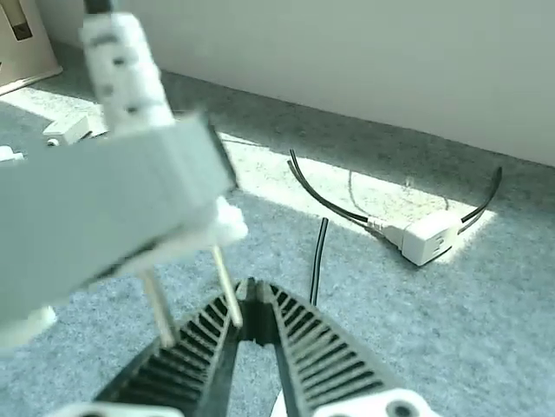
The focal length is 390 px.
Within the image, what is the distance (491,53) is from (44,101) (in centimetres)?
63.2

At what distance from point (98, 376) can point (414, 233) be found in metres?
0.258

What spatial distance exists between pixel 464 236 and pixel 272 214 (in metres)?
0.182

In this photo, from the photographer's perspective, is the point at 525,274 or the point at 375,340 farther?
the point at 525,274

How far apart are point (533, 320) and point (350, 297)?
5.48 inches

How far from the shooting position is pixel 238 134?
1.658 feet

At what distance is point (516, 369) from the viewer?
269 millimetres

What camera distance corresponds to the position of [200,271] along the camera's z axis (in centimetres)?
33.8

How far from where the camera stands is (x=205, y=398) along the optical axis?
8.0 cm

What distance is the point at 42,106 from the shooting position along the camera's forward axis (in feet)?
1.970

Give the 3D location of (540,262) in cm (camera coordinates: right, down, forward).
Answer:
(22.0, 4.7, 34.2)

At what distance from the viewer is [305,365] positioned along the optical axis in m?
0.087

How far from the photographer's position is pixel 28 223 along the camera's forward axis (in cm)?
6.9

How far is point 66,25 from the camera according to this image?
778 mm

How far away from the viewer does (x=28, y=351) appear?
10.92 inches

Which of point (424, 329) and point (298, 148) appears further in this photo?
point (298, 148)

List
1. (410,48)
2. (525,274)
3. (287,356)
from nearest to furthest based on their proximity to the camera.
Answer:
(287,356)
(525,274)
(410,48)

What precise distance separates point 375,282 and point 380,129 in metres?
0.251

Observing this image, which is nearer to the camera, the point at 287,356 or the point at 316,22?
the point at 287,356

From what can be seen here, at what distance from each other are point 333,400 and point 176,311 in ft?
0.830

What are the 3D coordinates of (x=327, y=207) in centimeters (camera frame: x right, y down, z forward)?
(4.0, -0.2, 39.6)

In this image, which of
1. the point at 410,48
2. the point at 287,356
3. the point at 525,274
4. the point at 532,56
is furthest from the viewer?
the point at 410,48

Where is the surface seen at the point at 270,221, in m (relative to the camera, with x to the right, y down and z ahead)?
(-0.018, 0.012, 0.382)
